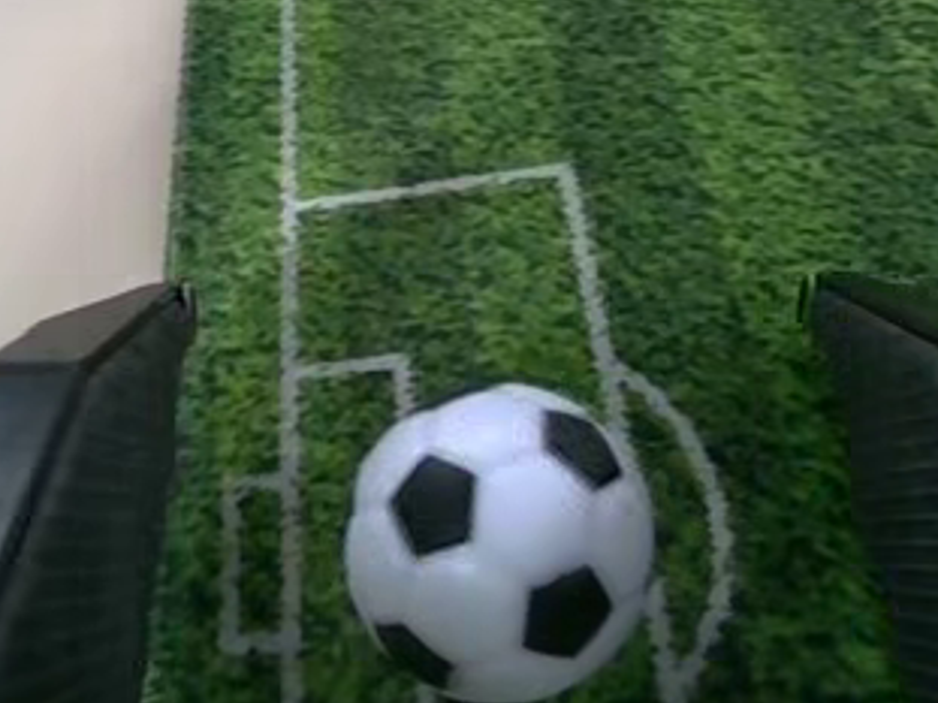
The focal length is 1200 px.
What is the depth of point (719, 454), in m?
0.103
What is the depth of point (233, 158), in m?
0.135
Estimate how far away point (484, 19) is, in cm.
14.2
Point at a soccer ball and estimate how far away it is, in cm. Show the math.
Position in the image: (496, 544)
Edges: (380, 437), (620, 647)
Apparent size = √((620 - 380)² + (647 - 437)²) = 319 px
Real size ≈ 2.4 cm
Depth = focal length · real size / apparent size = 1200 · 2.4 / 319 = 9.0 cm
